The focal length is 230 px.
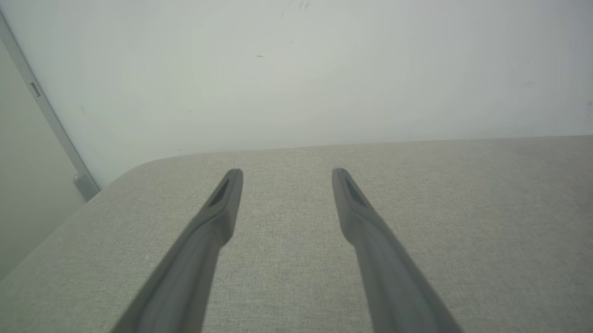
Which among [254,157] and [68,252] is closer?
[68,252]

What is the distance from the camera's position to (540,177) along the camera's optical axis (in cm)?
29.6

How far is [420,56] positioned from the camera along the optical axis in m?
0.506

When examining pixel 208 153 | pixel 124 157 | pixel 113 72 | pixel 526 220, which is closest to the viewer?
pixel 526 220

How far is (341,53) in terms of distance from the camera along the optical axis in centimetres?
51.0

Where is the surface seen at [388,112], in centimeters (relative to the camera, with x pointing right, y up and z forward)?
(23.8, 12.0, 57.1)

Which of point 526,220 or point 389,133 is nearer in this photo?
point 526,220

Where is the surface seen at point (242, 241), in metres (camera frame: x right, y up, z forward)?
(-0.056, -0.089, 0.246)

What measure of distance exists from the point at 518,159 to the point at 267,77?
0.505 meters

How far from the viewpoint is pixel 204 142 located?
25.09 inches

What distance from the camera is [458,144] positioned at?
404mm

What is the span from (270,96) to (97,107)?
47.6 cm

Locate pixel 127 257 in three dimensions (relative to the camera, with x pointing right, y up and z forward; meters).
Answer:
(-0.185, -0.109, 0.245)

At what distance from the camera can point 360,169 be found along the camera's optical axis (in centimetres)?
35.4

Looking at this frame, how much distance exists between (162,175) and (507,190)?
524 mm

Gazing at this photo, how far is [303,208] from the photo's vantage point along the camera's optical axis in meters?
0.281

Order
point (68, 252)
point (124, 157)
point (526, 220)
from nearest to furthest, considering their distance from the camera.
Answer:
point (526, 220), point (68, 252), point (124, 157)

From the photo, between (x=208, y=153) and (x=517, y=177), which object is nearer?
(x=517, y=177)

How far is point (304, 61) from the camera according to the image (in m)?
0.522

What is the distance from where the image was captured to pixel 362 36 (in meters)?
0.491

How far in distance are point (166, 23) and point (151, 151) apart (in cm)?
35.5

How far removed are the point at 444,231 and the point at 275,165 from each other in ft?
0.836

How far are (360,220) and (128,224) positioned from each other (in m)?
0.330
